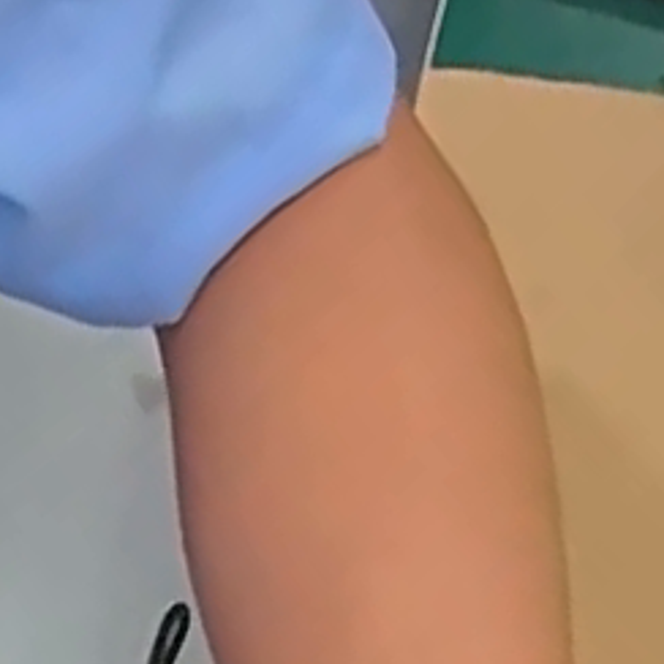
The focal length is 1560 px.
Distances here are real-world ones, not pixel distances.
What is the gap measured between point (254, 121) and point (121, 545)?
1.158 metres

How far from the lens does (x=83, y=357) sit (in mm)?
1494

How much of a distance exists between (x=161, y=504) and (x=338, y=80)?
1.144 metres

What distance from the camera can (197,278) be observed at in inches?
14.12

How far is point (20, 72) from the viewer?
1.046 feet

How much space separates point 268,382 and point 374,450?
1.27 inches

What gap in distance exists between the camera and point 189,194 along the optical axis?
13.55 inches

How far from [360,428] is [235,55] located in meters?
0.086

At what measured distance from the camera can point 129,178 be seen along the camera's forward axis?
0.335 m

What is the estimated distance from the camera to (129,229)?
0.341 m

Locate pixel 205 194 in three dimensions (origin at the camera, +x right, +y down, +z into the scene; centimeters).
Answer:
(-2.8, -3.0, 34.6)

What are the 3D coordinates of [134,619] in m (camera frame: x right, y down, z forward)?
(-0.179, 0.262, 1.446)

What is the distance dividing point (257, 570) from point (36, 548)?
1.186 meters

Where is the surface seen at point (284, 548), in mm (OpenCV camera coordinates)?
(-9, 43, 309)

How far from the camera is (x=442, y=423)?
0.324 metres

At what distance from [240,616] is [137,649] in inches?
45.70

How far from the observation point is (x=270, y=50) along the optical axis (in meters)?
0.344

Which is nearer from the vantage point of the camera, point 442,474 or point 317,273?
point 442,474

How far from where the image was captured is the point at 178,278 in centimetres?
35.8
